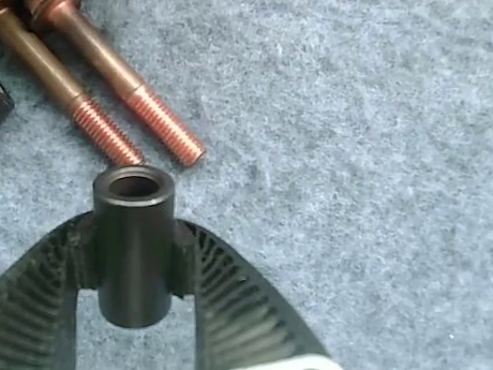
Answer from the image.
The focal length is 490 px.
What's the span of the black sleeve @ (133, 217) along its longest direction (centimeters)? 3.8 centimetres
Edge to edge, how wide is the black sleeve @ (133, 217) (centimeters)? 1.7 centimetres
